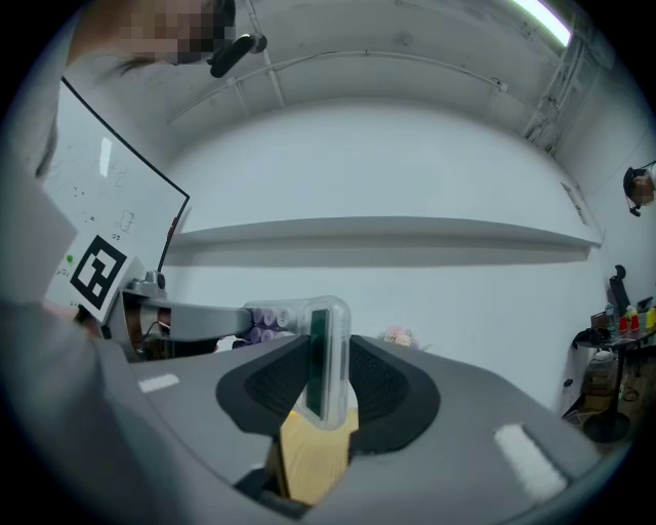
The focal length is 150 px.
Could you estimate how much farther the spot at (451, 320) is from the camera than the spot at (376, 345) in cm?
45.3 cm

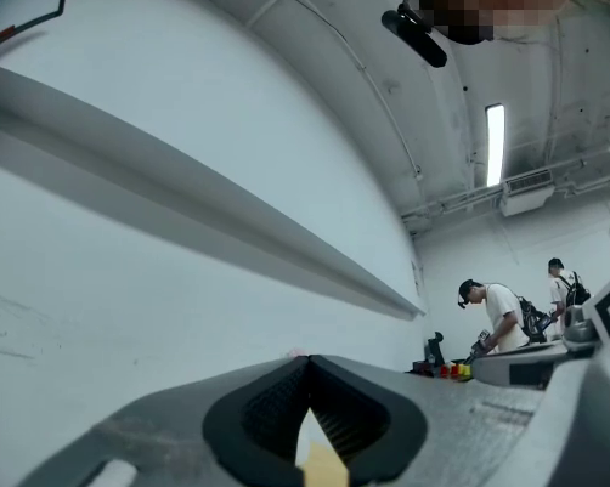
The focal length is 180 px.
Could you estimate how much farther the spot at (402, 227) is from the camera than the spot at (294, 106) in cm?
181.1 cm

